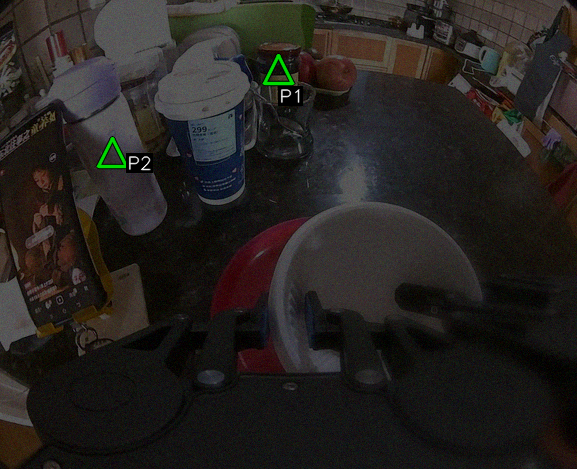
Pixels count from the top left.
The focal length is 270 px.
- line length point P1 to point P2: 26.8 centimeters
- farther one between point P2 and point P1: point P1
